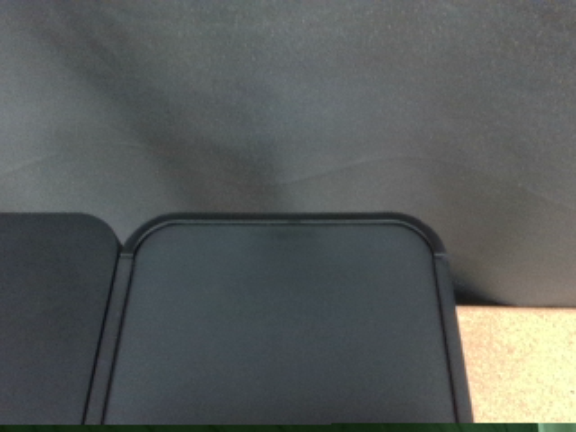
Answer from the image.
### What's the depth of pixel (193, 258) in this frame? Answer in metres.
0.203

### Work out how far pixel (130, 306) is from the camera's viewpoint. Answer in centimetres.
19.4

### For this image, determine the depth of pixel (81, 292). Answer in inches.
7.8

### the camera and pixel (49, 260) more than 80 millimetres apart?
yes

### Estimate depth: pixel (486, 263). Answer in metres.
0.467

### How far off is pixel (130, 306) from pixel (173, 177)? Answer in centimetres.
20.1

